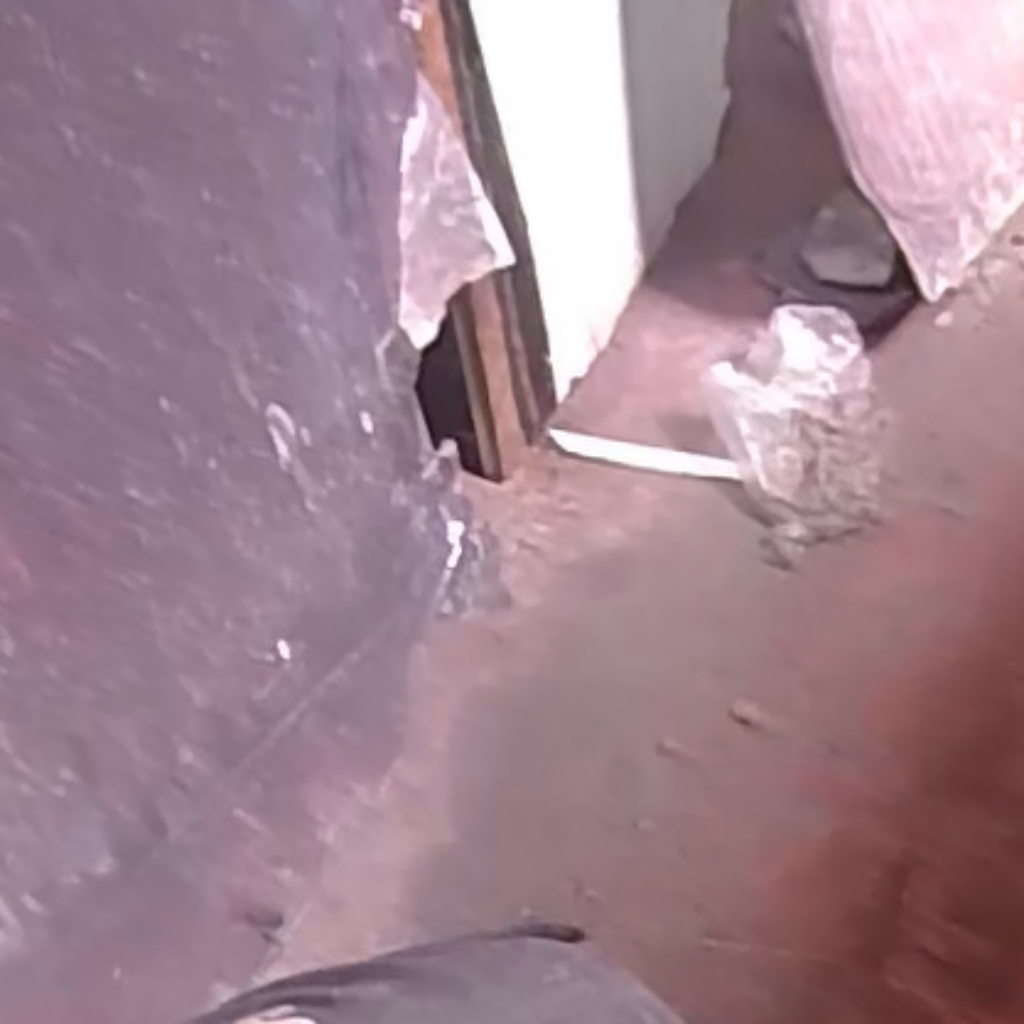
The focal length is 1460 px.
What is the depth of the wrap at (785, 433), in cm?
100.4
